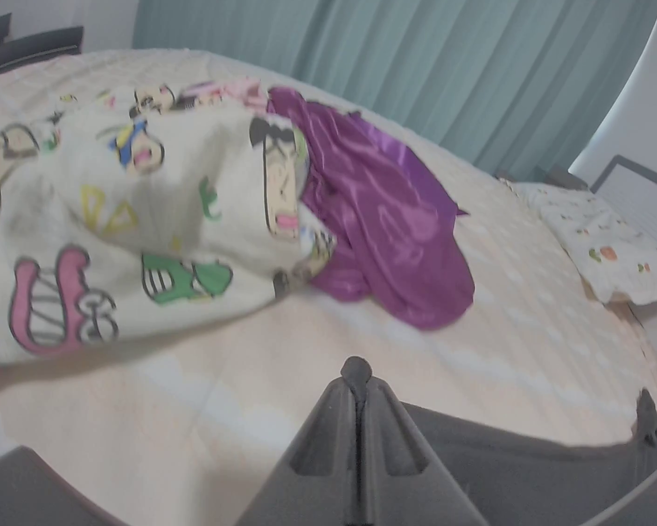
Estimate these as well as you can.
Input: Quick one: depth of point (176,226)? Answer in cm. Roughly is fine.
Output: 10
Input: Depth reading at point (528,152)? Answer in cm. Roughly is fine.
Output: 99
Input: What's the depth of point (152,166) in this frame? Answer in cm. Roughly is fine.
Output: 8
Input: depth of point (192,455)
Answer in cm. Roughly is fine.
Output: 7
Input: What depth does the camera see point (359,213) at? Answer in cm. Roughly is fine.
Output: 15
